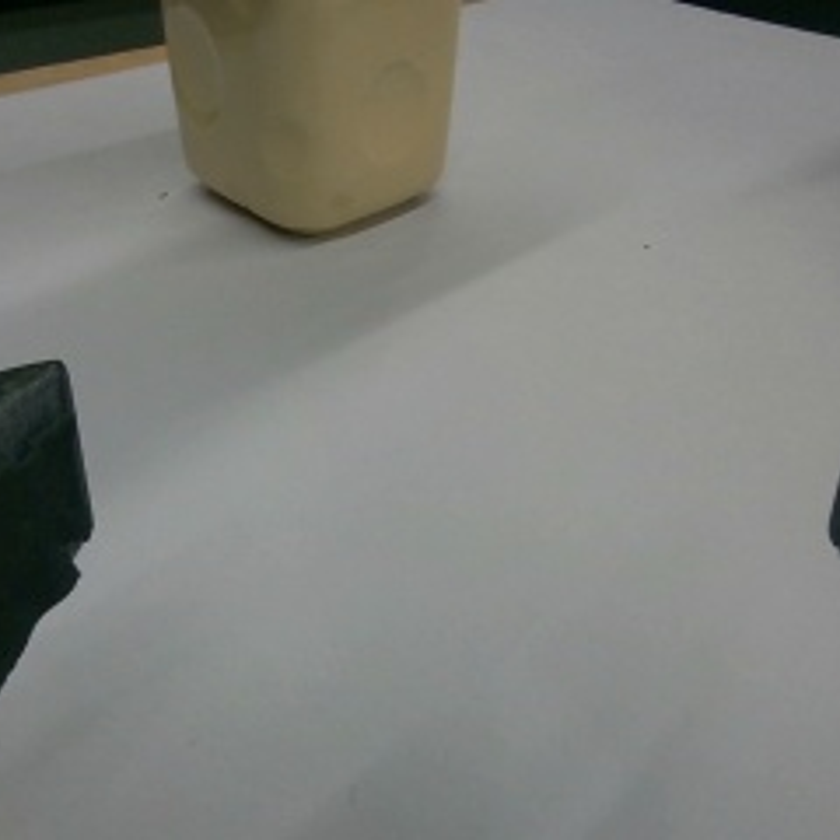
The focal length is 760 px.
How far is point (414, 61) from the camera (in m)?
0.252
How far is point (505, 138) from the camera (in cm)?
36.3
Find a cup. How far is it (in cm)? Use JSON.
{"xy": [313, 106], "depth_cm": 23.6}
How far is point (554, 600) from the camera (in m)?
0.160
